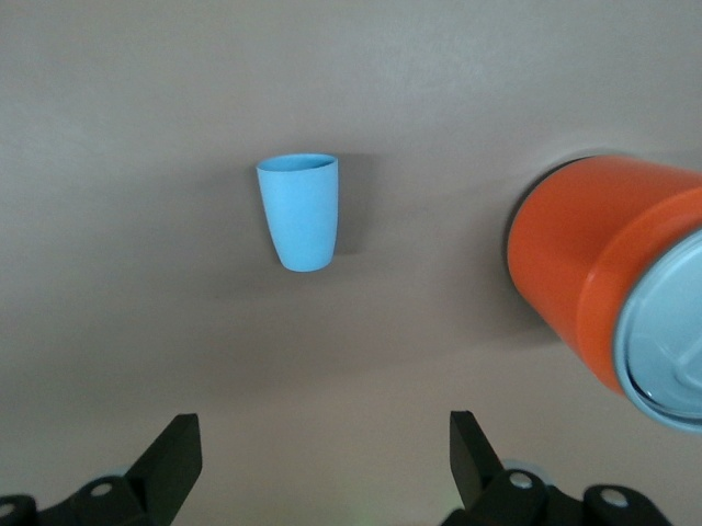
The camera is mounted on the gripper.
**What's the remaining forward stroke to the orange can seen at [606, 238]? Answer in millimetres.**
143

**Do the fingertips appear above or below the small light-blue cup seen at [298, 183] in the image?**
below

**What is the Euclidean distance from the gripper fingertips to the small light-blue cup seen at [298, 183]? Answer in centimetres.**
25

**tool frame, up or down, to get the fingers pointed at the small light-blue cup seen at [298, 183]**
up

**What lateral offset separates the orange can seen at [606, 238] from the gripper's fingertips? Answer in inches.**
8 to the right

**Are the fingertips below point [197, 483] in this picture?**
no

